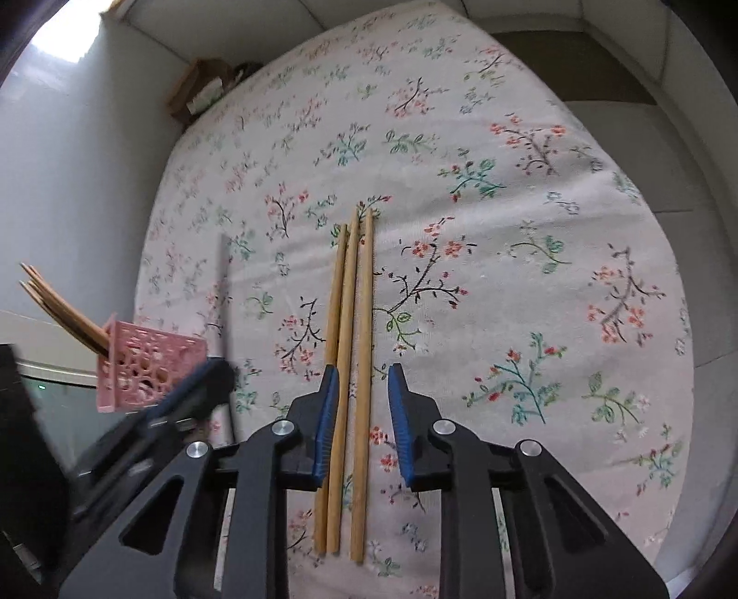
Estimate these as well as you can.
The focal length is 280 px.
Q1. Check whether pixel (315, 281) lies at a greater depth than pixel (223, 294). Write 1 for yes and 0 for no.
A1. 0

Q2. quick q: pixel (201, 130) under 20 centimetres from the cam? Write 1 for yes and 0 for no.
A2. 0

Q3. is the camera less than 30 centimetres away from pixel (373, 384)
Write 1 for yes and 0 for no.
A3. 1

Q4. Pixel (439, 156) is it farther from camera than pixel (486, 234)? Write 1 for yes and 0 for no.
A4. 1

